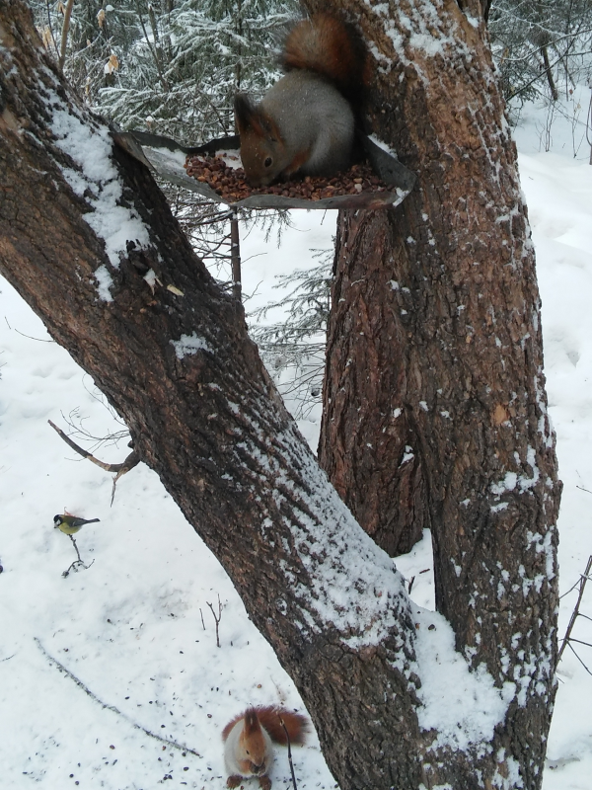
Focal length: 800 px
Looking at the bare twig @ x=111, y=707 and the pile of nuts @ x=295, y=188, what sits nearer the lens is the pile of nuts.
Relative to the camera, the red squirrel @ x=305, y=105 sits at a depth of 0.978 m.
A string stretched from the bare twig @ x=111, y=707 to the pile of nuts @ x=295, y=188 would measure 1.138 m.
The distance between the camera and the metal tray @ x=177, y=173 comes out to 0.863 m.
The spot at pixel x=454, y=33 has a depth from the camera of 0.871 m.
